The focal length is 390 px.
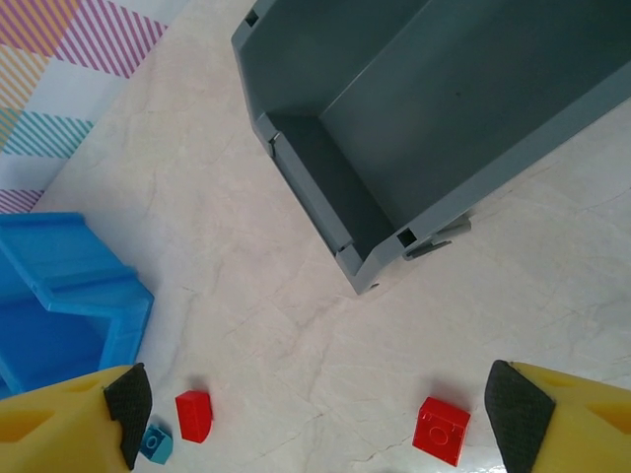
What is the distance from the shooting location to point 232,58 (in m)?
0.36

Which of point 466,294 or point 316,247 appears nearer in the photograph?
point 466,294

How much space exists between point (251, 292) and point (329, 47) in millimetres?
229

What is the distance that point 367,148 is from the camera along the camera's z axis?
29.7 cm

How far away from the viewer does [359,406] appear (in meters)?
0.33

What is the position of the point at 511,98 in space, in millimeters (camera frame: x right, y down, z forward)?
(127, -89, 243)

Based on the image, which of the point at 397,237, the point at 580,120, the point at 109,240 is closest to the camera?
the point at 580,120

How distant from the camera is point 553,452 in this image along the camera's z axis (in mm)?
69

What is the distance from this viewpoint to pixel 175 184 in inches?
16.80

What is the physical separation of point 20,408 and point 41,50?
0.44 meters

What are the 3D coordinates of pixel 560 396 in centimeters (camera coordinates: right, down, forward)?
(4.6, 2.9, 7.0)

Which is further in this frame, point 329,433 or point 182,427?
point 182,427

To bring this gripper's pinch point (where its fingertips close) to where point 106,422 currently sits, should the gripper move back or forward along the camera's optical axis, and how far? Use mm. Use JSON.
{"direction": "back", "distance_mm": 17}

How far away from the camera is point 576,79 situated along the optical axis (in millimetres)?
224

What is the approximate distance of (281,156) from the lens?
27.7 centimetres

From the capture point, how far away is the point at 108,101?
483mm

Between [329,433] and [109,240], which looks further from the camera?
[109,240]

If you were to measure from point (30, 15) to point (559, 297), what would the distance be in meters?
0.48

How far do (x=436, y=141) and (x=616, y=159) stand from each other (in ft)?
0.34

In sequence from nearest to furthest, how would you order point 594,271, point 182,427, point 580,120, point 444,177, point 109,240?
point 580,120 → point 594,271 → point 444,177 → point 182,427 → point 109,240

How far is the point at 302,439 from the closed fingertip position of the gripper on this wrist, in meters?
0.31

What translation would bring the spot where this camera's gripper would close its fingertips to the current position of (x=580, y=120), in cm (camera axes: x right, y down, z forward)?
(9.1, -7.5, 3.8)

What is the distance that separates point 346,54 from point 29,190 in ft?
1.80

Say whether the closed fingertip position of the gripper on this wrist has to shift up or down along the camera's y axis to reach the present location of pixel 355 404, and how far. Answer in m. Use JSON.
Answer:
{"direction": "down", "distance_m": 0.107}

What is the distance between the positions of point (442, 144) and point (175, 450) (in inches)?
18.39

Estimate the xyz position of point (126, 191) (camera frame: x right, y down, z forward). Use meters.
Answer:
(-0.228, -0.057, 0.477)

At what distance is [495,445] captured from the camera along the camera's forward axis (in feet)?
0.88
